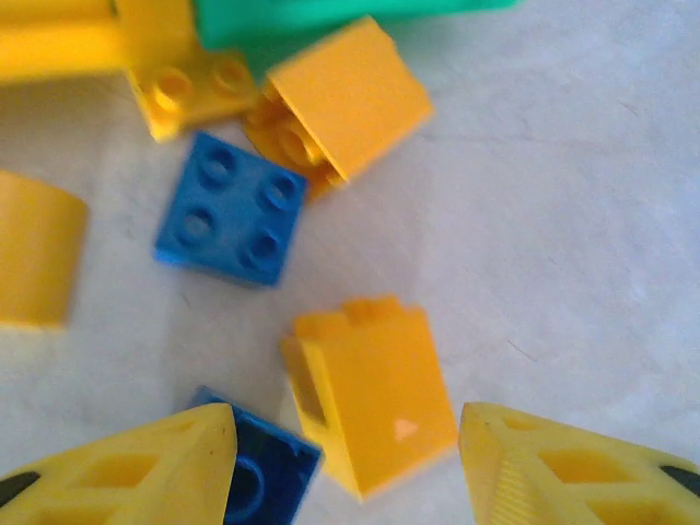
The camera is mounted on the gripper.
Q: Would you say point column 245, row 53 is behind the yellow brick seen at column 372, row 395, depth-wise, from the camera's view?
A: Yes.
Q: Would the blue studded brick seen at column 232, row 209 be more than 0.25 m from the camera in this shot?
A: No.
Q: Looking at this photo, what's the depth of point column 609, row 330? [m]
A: 0.193
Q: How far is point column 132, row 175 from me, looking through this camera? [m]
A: 0.116
